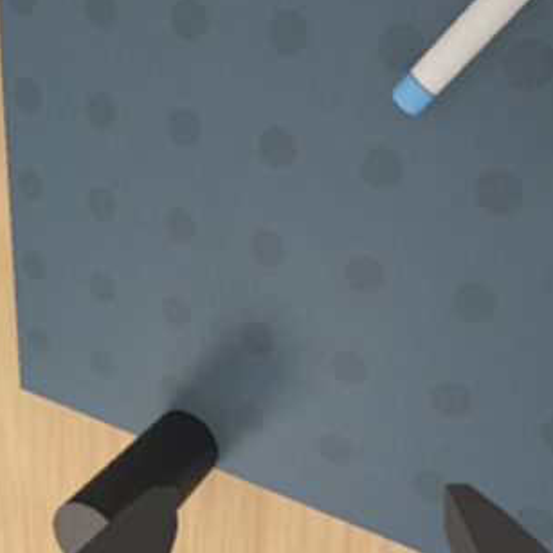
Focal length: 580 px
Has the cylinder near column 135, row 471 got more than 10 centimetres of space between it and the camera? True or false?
true
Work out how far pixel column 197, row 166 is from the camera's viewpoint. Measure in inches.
9.4 inches
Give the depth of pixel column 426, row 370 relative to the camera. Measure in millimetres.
224 millimetres
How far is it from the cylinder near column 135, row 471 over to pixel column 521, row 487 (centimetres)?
15.4 centimetres
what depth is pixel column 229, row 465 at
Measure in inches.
11.3 inches
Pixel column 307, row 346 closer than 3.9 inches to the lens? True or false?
false
